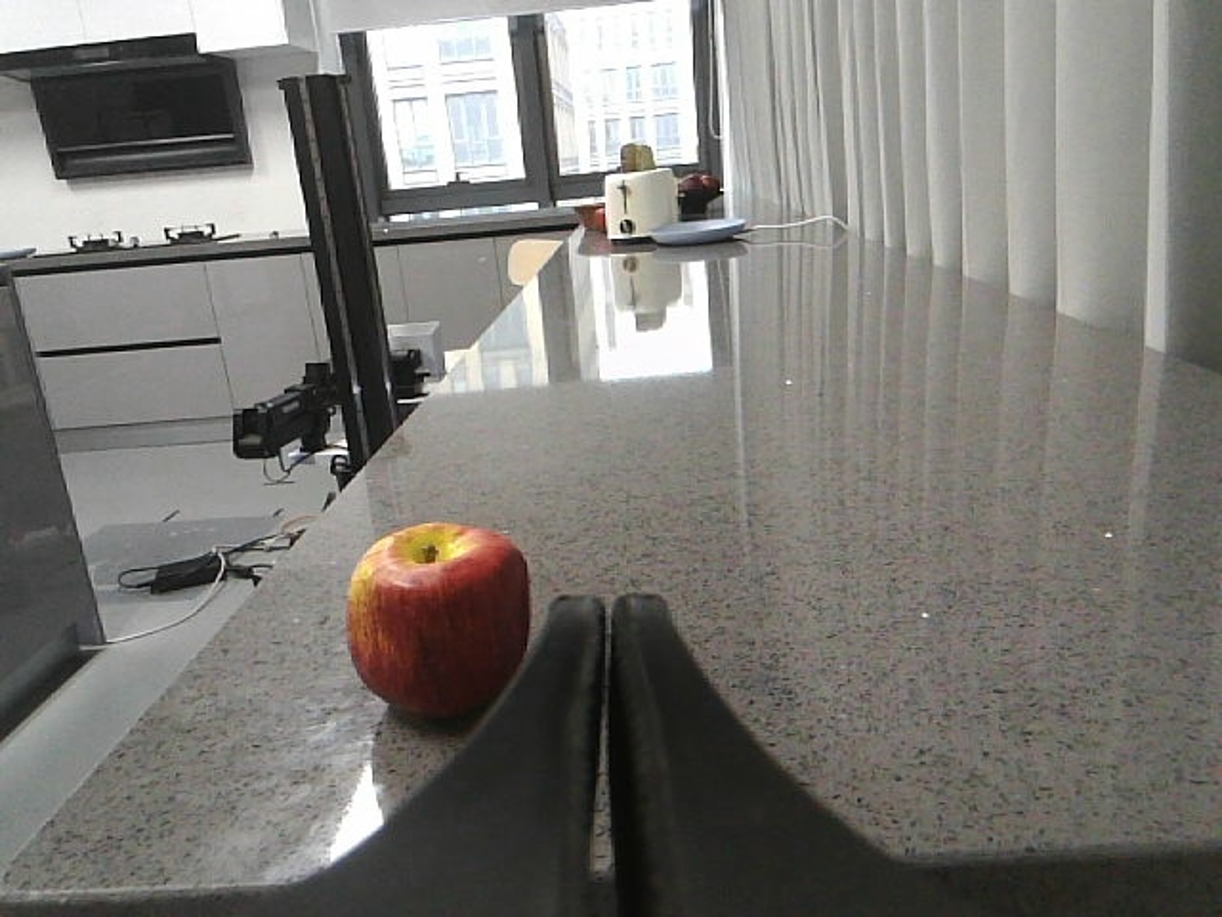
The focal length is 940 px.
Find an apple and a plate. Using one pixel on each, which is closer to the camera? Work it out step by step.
Apple: at (442, 616), depth ≈ 34.1 cm
Plate: at (697, 230), depth ≈ 214.7 cm
Compare the depths: 34.1 < 214.7
Closer: apple
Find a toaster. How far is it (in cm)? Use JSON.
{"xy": [642, 199], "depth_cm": 226.3}
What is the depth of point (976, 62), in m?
1.182
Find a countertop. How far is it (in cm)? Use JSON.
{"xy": [858, 572], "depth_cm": 45.9}
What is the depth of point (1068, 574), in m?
0.435
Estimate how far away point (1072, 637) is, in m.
0.382
